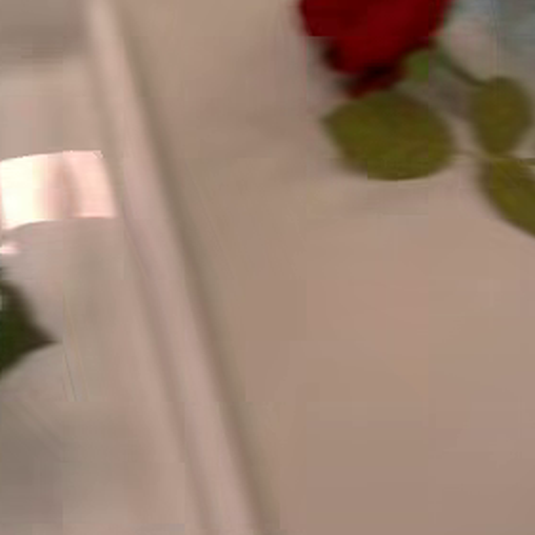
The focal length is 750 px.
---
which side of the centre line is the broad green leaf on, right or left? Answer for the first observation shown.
right
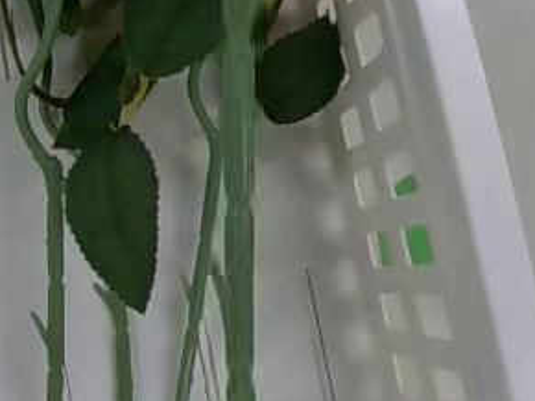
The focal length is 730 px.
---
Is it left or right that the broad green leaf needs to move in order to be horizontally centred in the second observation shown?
right
